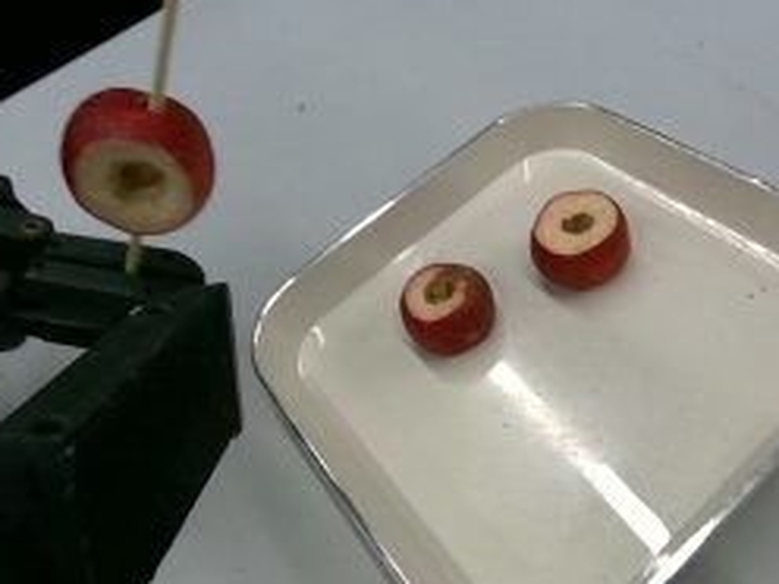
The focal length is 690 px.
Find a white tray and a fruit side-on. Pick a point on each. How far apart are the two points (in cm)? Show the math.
White tray: at (541, 463), depth ~ 18.5 cm
Fruit side-on: at (139, 155), depth ~ 13.9 cm
Difference in the image plane ~ 11.6 cm
Depth difference = 18.5 - 13.9 = 4.6 cm
Total distance = sqrt(difference in the image plane**2 + depth difference**2) = sqrt(11.6**2 + 4.6**2) = 12.5 cm
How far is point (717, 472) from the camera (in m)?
0.170
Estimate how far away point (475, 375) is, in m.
0.209
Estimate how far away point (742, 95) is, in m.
0.256
